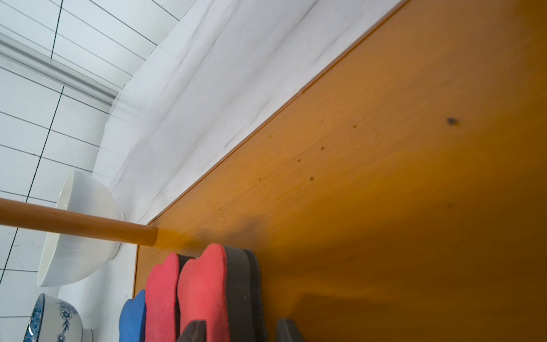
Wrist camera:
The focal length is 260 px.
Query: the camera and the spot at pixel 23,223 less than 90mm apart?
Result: No
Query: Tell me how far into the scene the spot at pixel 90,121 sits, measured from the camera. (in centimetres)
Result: Roughly 58.5cm.
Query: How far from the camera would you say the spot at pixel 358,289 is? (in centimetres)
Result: Roughly 8.6cm.
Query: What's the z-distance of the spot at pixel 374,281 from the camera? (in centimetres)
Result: Maybe 8.4cm.
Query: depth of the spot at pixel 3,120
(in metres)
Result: Somewhere near 0.469m.
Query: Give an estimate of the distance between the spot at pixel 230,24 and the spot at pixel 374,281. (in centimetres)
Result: My estimate is 23.2cm.
